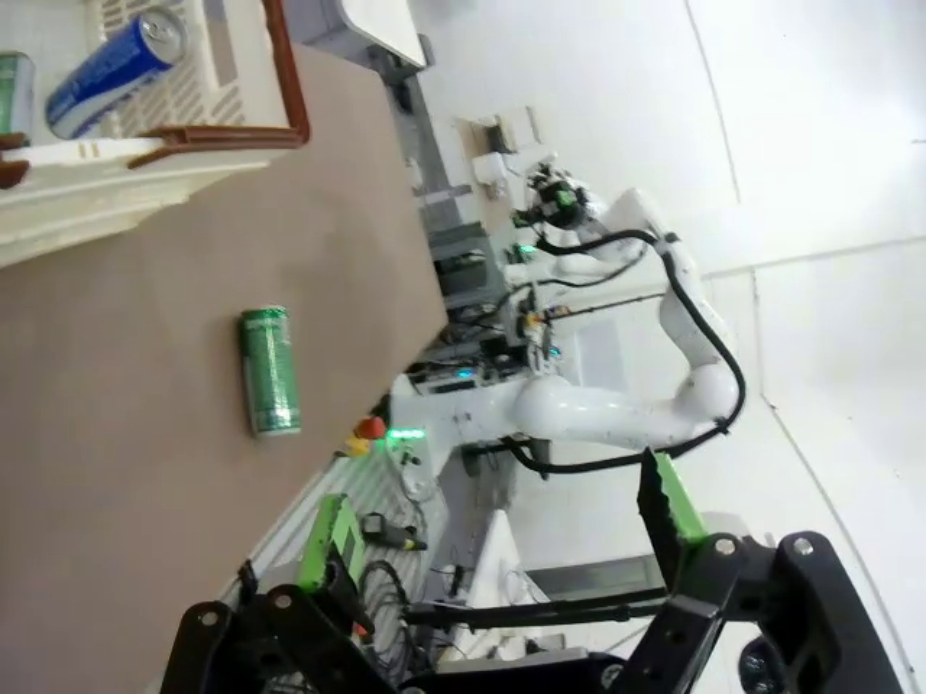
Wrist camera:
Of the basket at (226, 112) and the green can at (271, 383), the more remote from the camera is the green can.
